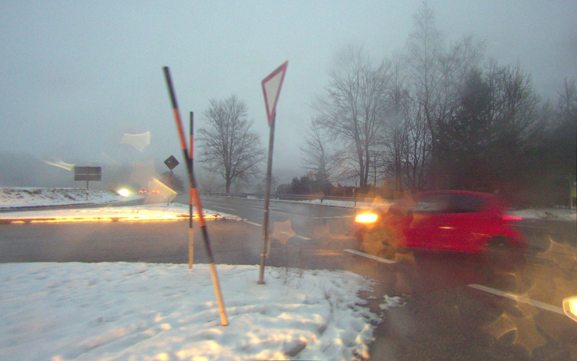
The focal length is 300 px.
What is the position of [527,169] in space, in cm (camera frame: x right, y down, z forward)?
(1773, -97, 2216)

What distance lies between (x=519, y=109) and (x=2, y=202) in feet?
115

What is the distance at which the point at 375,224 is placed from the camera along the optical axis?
711 centimetres

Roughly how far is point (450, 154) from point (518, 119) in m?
4.78

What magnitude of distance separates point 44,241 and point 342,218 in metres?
10.1

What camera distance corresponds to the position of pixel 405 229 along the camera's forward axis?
265 inches

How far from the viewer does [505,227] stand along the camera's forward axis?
603cm

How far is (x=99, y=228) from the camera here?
27.7ft

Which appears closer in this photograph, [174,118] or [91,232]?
[174,118]

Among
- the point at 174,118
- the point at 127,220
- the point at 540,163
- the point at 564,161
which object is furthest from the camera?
the point at 564,161

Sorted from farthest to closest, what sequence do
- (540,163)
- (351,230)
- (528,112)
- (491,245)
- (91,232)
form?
(528,112) → (540,163) → (351,230) → (91,232) → (491,245)

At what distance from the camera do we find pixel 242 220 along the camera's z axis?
11.2 metres

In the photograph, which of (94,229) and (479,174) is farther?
(479,174)

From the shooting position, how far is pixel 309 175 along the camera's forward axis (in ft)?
90.7

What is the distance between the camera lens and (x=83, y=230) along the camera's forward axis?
316 inches

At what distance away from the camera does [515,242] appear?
5.98m

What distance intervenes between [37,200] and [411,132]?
28.6 metres

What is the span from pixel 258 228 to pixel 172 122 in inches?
298

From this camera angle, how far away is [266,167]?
380 centimetres

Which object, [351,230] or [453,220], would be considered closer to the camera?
[453,220]

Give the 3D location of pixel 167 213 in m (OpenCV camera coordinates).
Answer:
(-4.97, 1.19, 11.97)

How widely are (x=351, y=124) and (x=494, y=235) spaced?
2672cm

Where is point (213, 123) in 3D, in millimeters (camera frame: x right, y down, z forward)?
(-12379, -9138, 47533)
